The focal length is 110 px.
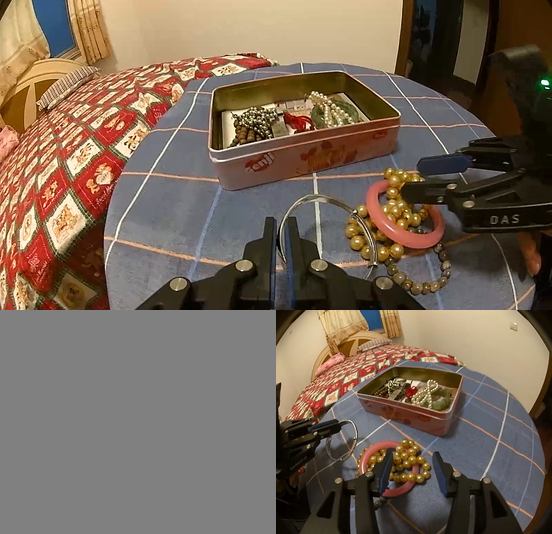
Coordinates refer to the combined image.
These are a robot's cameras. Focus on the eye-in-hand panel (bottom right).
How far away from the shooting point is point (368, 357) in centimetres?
77.1

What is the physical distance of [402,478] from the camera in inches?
4.64

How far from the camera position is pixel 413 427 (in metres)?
0.178

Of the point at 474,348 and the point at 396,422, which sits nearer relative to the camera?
the point at 396,422

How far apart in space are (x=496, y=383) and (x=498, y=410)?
14.8 cm

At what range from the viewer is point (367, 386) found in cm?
22.2

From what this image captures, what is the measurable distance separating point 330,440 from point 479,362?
4.947ft

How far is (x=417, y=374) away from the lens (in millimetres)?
260

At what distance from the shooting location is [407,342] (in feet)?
5.775

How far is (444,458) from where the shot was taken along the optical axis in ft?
0.448

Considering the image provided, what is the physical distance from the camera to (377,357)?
0.660 m

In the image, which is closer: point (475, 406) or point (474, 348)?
point (475, 406)

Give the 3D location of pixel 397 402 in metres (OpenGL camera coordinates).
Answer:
(-0.020, 0.037, -0.154)

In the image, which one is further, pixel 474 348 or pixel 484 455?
pixel 474 348

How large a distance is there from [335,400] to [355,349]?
1.945 metres

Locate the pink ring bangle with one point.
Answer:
(400, 491)

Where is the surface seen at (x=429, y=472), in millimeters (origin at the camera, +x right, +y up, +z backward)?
(23, -56, -121)

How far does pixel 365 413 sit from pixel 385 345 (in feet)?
5.913
